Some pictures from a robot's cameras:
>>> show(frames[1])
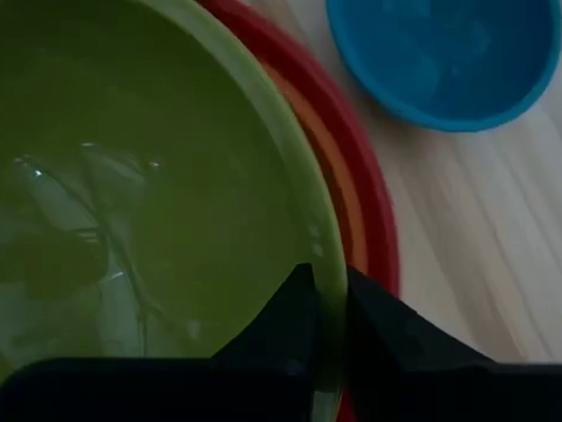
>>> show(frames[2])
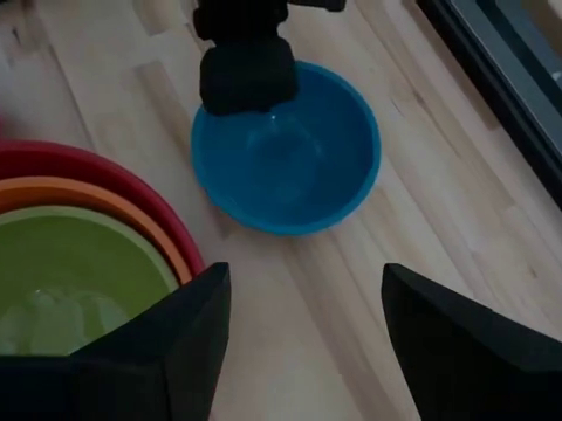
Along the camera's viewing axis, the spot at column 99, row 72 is 390 millimeters out.
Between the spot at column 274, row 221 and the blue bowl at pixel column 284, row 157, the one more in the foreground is the spot at column 274, row 221.
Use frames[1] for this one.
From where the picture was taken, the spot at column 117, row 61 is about 138 millimeters away.
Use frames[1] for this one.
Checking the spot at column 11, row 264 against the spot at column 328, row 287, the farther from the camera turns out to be the spot at column 11, row 264.
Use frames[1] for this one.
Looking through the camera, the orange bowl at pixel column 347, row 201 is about 174 millimeters away.
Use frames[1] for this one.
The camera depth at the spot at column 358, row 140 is 166 millimeters.
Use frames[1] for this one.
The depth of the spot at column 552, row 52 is 235 millimeters.
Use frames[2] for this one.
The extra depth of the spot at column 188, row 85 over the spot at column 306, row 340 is 56 millimeters.
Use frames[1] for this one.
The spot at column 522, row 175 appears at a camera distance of 297 millimeters.
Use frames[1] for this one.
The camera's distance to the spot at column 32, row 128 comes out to 157 millimeters.
